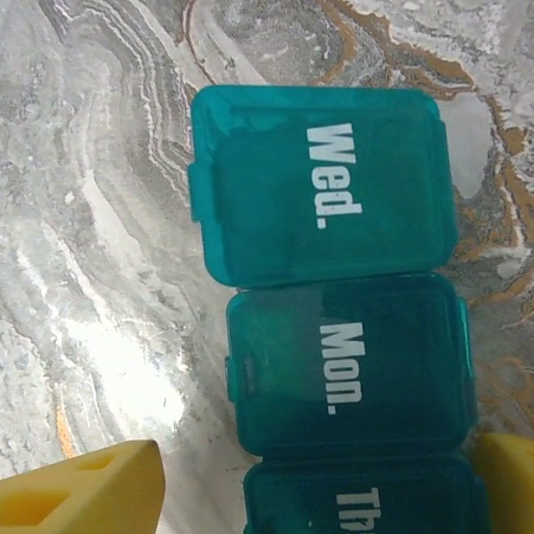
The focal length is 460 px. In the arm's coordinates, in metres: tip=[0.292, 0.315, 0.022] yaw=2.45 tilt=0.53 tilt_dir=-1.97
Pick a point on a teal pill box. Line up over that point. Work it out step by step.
Teal pill box: at (338, 272)
Going straight down, the gripper lands at: (320, 459)
Error right in the picture ≈ 0.007 m
Error up in the picture ≈ 0.036 m
Picture right, in the arm's axes = (cos(yaw), sin(yaw)) = (cos(2.45), sin(2.45)) = (-0.770, 0.638)
Picture up, in the arm's axes = (-sin(yaw), cos(yaw)) = (-0.638, -0.770)
Move = error right × picture right + error up × picture up = 0.007 × (-0.770, 0.638) + 0.036 × (-0.638, -0.770) = (-0.028, -0.023) m
Goal = tip + move = (0.292, 0.315) + (-0.028, -0.023) = (0.264, 0.292) m
Length of the move = √((-0.028)² + (-0.023)²) = 0.036 m
Lined up before the move (within 0.02 m)? 0.036 ≥ 0.02, so no
